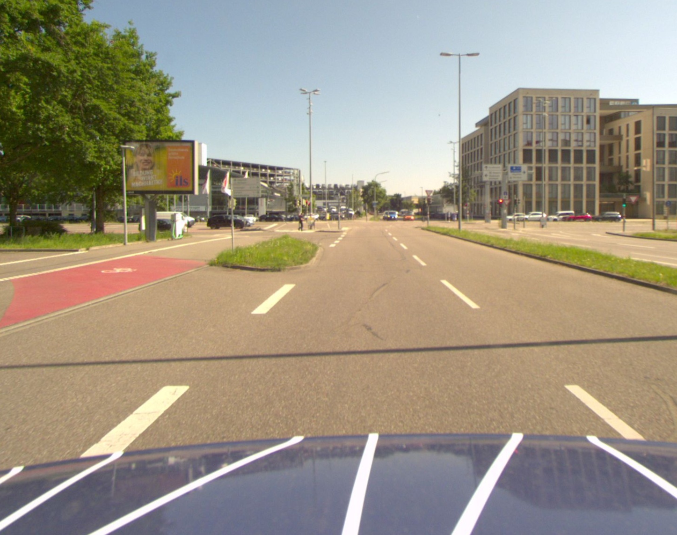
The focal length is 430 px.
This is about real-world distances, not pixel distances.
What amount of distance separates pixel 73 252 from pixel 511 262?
648 inches

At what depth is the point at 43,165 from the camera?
27.4 m

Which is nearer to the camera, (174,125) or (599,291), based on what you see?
(599,291)

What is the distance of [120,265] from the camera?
48.7 ft

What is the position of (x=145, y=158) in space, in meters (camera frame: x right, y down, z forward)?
(-9.88, -5.68, 22.51)

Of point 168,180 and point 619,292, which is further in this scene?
point 168,180

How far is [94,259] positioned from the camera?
644 inches

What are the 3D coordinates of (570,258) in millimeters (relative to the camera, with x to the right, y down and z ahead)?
(6968, -267, 12184)

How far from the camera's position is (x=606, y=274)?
9378 mm

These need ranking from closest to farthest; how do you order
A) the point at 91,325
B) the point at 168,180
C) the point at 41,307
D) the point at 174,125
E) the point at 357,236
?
the point at 91,325 < the point at 41,307 < the point at 168,180 < the point at 357,236 < the point at 174,125

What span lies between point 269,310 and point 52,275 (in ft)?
27.1

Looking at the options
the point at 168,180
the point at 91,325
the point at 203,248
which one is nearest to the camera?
the point at 91,325

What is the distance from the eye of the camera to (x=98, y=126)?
23274 mm

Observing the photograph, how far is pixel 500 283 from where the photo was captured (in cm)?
963

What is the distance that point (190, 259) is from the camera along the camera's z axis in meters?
16.5

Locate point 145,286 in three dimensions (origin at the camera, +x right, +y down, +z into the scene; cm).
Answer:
(-475, 43, 1124)

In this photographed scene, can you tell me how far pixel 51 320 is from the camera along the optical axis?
7.90m

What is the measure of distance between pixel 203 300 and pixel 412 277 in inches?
203

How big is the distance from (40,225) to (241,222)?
757 inches

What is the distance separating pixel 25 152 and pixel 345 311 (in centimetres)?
2773

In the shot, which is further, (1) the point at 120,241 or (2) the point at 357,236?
(2) the point at 357,236

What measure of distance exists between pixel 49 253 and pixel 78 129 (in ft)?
23.8

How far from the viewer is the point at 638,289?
311 inches
